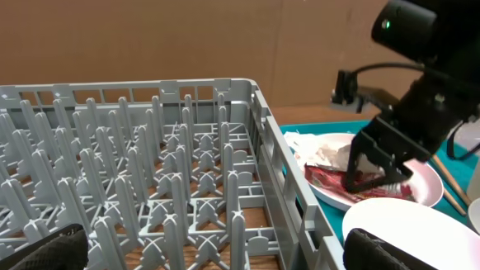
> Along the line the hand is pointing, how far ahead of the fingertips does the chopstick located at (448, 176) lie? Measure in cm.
Around 25 cm
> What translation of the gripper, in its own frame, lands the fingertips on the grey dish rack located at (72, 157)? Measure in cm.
20 cm left / 11 cm down / 26 cm forward
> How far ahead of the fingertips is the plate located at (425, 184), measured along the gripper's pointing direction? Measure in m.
Around 0.22 m
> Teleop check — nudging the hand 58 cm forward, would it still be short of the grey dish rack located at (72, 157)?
No
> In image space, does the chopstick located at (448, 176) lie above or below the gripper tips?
Above
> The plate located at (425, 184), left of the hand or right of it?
Right
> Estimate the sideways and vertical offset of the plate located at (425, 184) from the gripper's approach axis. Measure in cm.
27 cm right / 13 cm down
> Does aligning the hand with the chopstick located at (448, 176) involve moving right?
Yes
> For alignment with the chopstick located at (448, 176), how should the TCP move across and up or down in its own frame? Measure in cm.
33 cm right / 13 cm down
